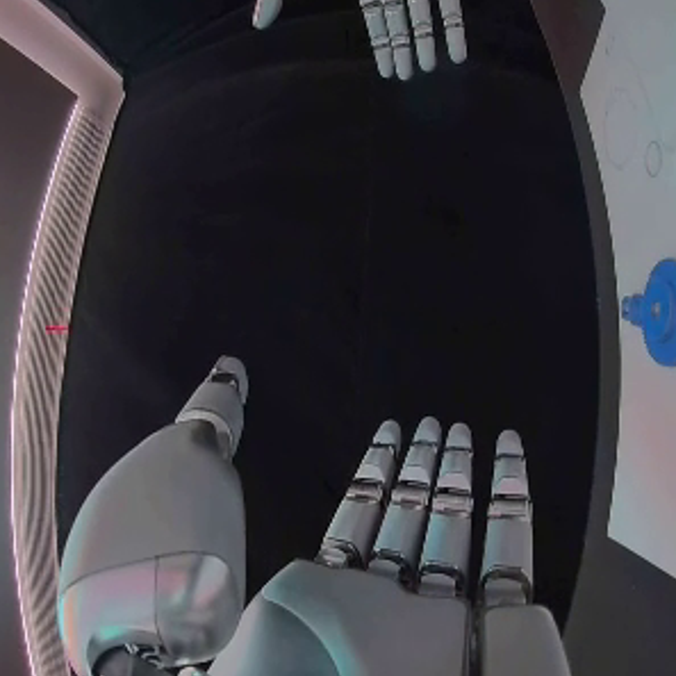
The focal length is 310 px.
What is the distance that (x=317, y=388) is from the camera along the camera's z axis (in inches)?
24.83

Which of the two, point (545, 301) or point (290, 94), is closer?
point (545, 301)

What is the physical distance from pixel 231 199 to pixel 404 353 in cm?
55.5

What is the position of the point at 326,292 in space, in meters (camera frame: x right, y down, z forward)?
(-0.024, -0.079, 0.662)

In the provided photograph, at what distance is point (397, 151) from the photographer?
684 mm

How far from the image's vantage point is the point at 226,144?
0.823 metres

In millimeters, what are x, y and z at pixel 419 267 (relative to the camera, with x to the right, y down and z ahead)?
(167, -117, 623)

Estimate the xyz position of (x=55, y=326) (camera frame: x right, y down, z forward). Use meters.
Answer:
(-1.028, -0.069, 0.841)

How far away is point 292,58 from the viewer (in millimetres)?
825

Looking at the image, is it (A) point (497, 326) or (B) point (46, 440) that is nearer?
(A) point (497, 326)

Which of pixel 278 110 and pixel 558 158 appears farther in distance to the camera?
pixel 278 110

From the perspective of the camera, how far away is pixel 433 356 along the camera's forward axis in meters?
0.586

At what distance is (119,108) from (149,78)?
190 millimetres

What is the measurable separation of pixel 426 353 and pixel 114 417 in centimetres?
87.3

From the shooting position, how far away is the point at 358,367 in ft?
2.023

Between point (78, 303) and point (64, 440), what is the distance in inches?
16.29

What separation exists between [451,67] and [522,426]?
720 millimetres

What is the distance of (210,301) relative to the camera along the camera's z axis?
2.415 feet

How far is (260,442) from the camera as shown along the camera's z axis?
25.27 inches

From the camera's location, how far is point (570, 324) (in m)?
0.527

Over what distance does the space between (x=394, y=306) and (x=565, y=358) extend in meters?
0.355
